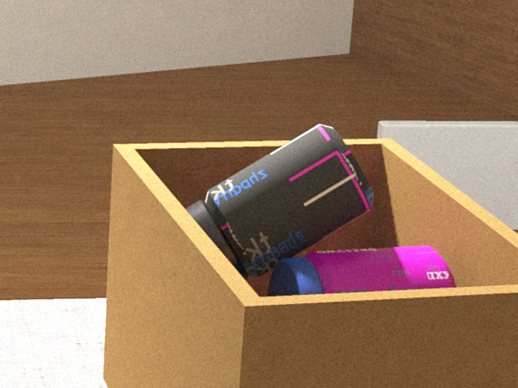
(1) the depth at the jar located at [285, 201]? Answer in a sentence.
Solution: I'd say 108.7 cm.
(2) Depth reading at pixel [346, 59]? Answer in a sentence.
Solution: I'd estimate 524.1 cm.
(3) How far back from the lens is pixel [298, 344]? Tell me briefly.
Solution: Depth: 94.2 cm.
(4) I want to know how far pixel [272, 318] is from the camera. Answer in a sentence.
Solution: I'd estimate 93.3 cm.
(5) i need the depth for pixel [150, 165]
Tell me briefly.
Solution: Maybe 119.7 cm.
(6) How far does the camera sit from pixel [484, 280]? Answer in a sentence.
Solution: It's roughly 109.0 cm from the lens.
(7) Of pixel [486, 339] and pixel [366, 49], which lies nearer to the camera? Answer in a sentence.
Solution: Pretty sure it's pixel [486, 339].
